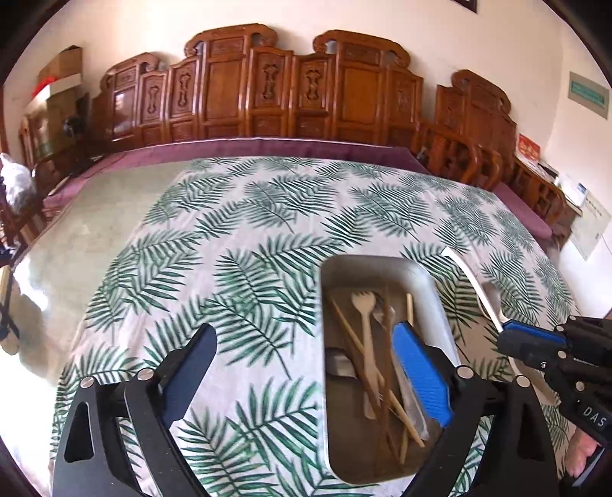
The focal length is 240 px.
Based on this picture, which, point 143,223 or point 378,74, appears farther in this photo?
point 378,74

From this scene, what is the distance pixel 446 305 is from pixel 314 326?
0.179 metres

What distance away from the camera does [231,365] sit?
0.654ft

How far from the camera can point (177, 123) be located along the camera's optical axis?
3.280 ft

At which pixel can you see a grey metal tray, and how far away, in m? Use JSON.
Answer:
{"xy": [383, 264], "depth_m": 0.245}

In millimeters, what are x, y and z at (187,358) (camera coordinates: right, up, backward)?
(-48, -40, -81)

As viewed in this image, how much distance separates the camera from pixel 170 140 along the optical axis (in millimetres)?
1045

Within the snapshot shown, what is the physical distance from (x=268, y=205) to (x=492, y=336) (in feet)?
1.329

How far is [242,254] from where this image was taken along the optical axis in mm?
305

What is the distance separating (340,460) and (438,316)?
161 mm

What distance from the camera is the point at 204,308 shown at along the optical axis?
24.1 centimetres

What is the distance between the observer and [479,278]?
0.305 m

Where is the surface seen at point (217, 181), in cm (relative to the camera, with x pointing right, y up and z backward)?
(-18.5, 16.5, -45.0)

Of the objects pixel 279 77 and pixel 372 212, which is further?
pixel 279 77

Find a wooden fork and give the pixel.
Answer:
(363, 325)

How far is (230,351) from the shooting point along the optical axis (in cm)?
21.0

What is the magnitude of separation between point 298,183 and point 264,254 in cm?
21.3

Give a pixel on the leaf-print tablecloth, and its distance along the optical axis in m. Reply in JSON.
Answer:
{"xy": [249, 229], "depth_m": 0.343}

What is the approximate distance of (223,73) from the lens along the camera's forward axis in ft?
2.884

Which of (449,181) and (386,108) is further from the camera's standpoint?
(386,108)

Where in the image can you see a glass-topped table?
(96, 237)
